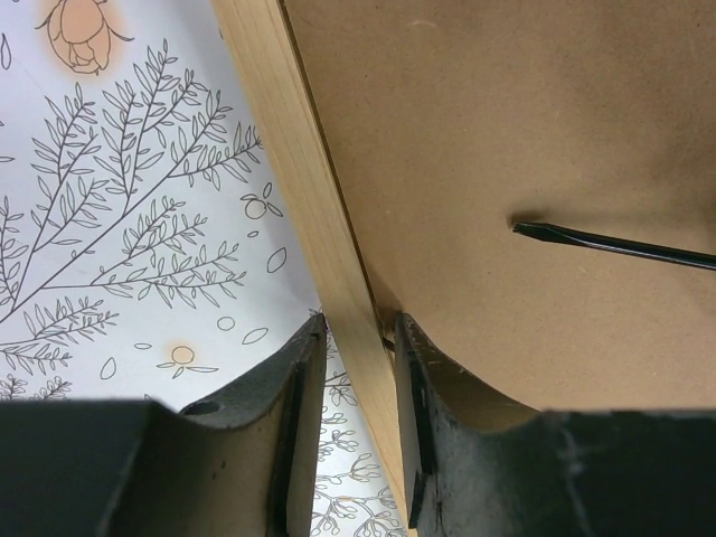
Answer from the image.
Operator: distance point <695, 81> and point <363, 119>
[millimeters]
Robot: 94
Operator: What's the z-distance of point <251, 398> from the camera? [millimeters]
Robot: 79
Operator: Say the depth of point <363, 119>. [millimeters]
Robot: 126
Operator: Pick the nearer of point <91, 247> and point <695, 81>.
Robot: point <695, 81>
Operator: i need the depth for point <194, 161>
[millimeters]
Robot: 133
Operator: I need the actual distance from point <346, 241> to point <194, 161>, not the on-screen one. [millimeters]
Robot: 52
